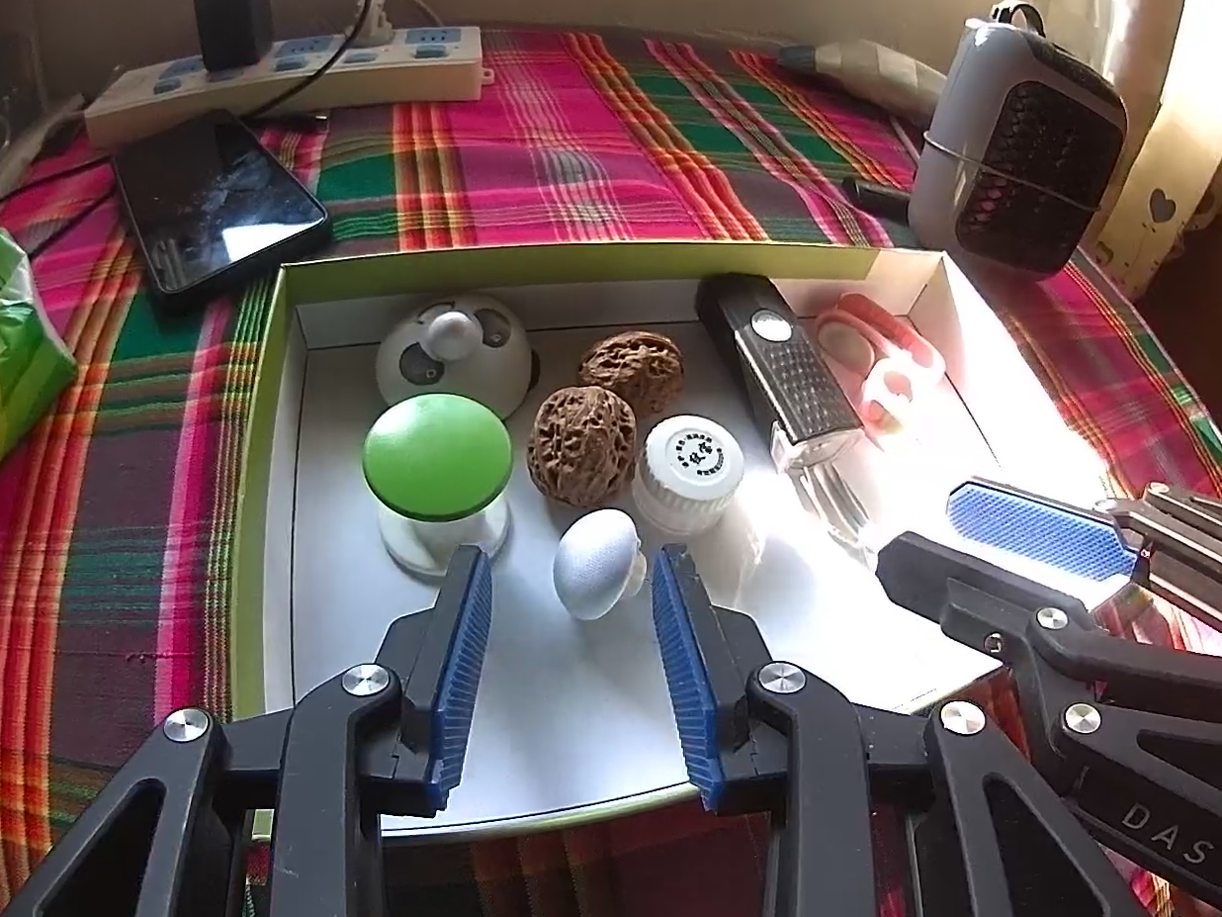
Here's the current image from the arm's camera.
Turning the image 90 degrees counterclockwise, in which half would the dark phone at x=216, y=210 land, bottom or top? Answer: bottom
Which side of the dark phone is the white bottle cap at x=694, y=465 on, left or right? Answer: right
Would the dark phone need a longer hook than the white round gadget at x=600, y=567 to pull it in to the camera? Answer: yes
